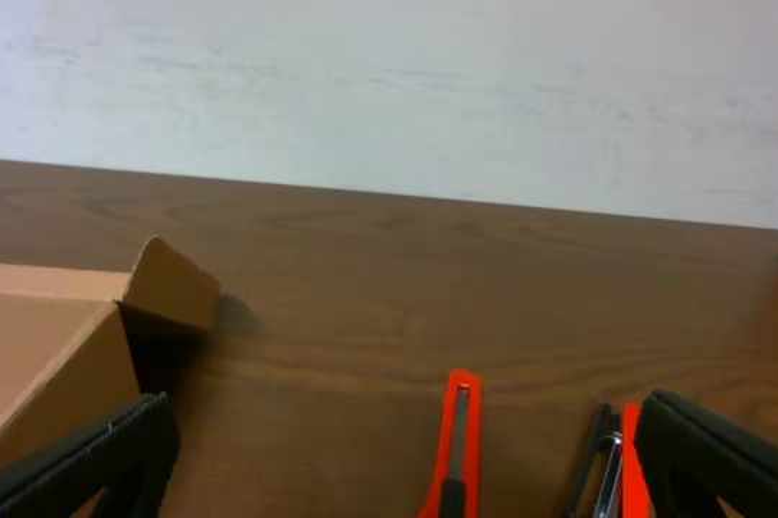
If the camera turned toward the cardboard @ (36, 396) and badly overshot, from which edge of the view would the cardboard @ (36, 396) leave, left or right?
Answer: Right
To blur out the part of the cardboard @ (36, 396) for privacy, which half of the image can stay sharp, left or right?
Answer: Right
